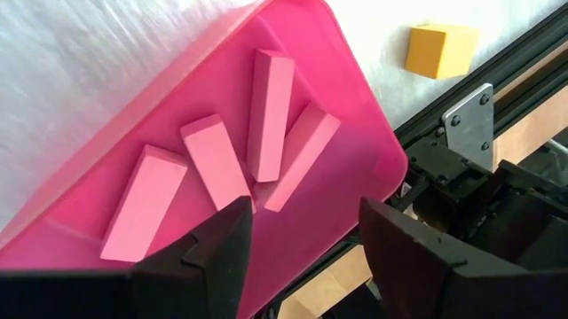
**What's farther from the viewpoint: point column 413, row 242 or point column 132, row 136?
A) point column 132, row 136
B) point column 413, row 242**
A) point column 132, row 136

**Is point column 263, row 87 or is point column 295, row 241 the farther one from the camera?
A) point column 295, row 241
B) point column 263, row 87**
A) point column 295, row 241

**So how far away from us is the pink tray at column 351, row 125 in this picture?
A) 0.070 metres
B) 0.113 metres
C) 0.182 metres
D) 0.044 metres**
C) 0.182 metres

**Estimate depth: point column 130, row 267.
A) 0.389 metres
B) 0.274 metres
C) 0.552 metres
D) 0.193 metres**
D) 0.193 metres

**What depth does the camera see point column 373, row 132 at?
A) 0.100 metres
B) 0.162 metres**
B) 0.162 metres

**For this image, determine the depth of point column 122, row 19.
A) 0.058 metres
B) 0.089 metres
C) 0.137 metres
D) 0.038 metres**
C) 0.137 metres

